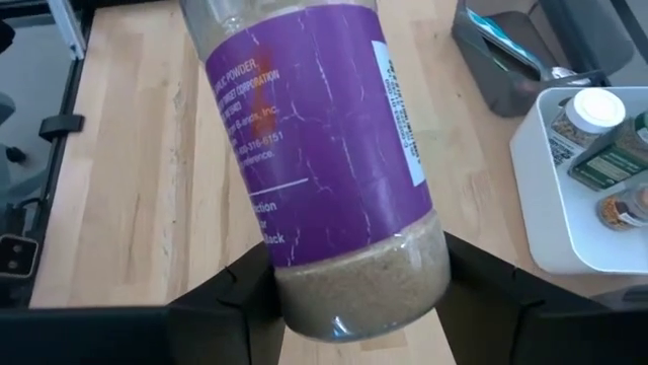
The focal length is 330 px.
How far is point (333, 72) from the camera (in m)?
0.068
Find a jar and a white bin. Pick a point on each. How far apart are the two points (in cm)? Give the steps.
Jar: at (294, 54), depth ~ 6.7 cm
White bin: at (565, 242), depth ~ 30.0 cm
Difference in the image plane ~ 24.2 cm
Depth difference = 30.0 - 6.7 = 23.3 cm
Straight-line distance = sqrt(difference in the image plane**2 + depth difference**2) = sqrt(24.2**2 + 23.3**2) = 33.6 cm
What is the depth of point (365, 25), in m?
0.072
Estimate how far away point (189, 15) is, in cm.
7.7
